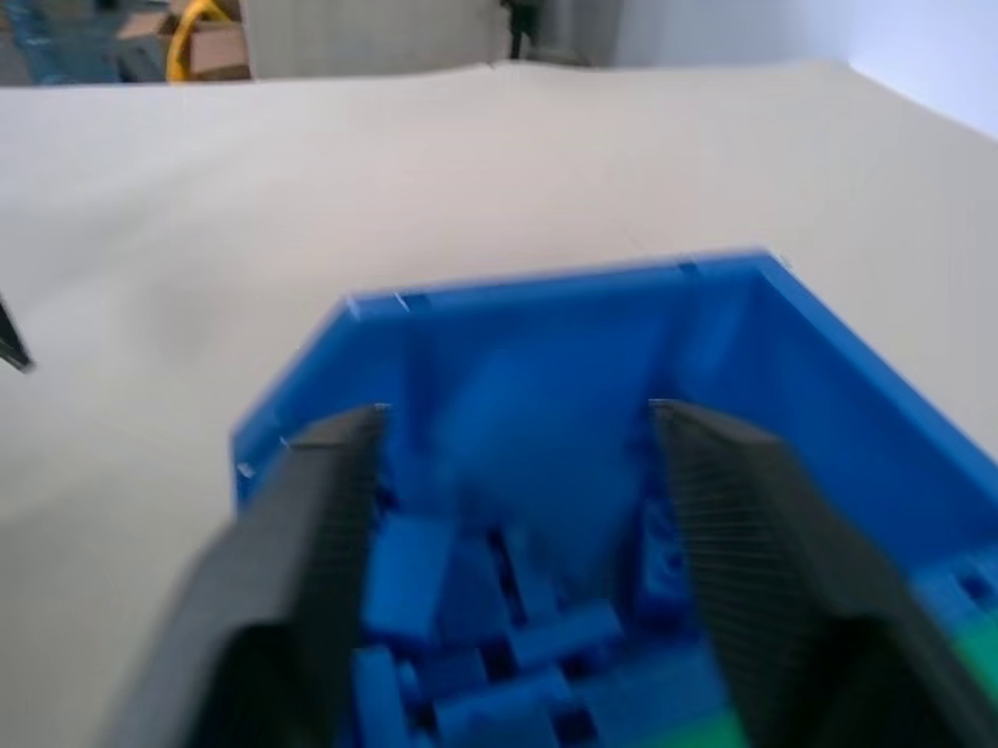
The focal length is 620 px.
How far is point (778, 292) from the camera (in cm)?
20.8
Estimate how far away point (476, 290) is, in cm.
18.6
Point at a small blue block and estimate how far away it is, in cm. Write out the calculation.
Location: (587, 627)
Edges: (512, 652), (616, 617)
Size in the image = √((616 − 512)² + (652 − 617)²) = 110 px
True size ≈ 3.2 cm
Depth = focal length × true size / size in the image = 620 × 3.2 / 110 = 18.0 cm
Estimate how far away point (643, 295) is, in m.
0.20
